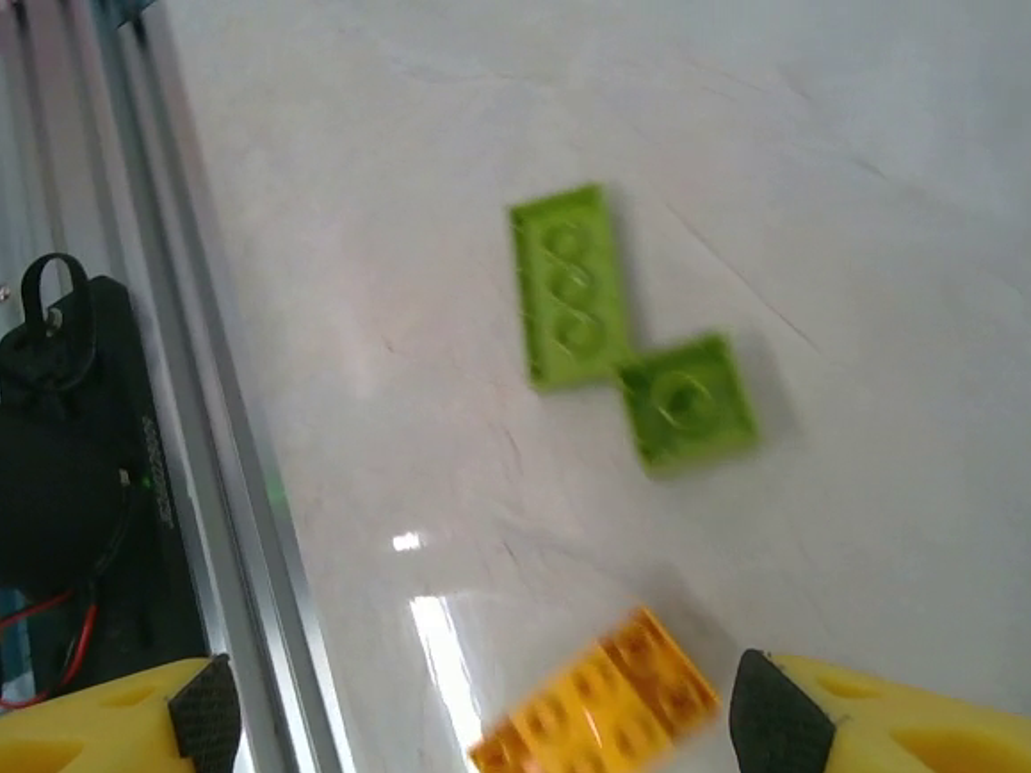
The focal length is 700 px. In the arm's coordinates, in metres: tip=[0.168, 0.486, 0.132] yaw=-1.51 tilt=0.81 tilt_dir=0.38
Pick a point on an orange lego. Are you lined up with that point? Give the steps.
Orange lego: at (599, 722)
Where the gripper would land if it went straight down: (600, 669)
Gap right in the picture ≈ -0.002 m
Gap up in the picture ≈ -0.013 m
Picture right, in the arm's axes = (cos(yaw), sin(yaw)) = (cos(-1.51), sin(-1.51)) = (0.061, -0.998)
Picture up, in the arm's axes = (-sin(yaw), cos(yaw)) = (0.998, 0.061)
Move = gap right × picture right + gap up × picture up = -0.002 × (0.061, -0.998) + (-0.013) × (0.998, 0.061) = (-0.013, 0.001) m
New position = tip + move = (0.168, 0.486) + (-0.013, 0.001) = (0.155, 0.487) m
Length of the move = √((-0.013)² + 0.001²) = 0.013 m
Lined up (within 0.02 m)? 0.013 < 0.02, so yes
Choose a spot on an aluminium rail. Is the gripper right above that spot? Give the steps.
Aluminium rail: at (214, 447)
Where the gripper would land if it went straight down: (600, 669)
Gap right in the picture ≈ -0.149 m
Gap up in the picture ≈ 0.081 m
Picture right, in the arm's axes = (cos(yaw), sin(yaw)) = (cos(-1.51), sin(-1.51)) = (0.061, -0.998)
Picture up, in the arm's axes = (-sin(yaw), cos(yaw)) = (0.998, 0.061)
Move = gap right × picture right + gap up × picture up = -0.149 × (0.061, -0.998) + 0.081 × (0.998, 0.061) = (0.072, 0.154) m
New position = tip + move = (0.168, 0.486) + (0.072, 0.154) = (0.240, 0.640) m
Length of the move = √(0.072² + 0.154²) = 0.170 m
Lined up (within 0.02 m)? 0.170 ≥ 0.02, so no
